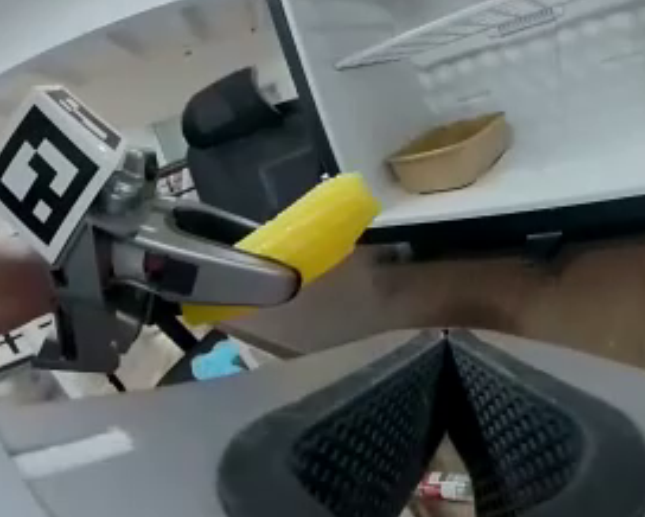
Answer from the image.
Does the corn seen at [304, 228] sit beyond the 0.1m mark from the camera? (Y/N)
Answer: Y.
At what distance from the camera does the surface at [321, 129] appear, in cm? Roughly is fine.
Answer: 38
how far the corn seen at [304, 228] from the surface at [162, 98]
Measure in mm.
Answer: 3773
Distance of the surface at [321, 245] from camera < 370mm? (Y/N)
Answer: Y.
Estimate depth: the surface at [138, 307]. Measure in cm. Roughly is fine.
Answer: 24
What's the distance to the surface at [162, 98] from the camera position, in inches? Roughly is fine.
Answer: 131
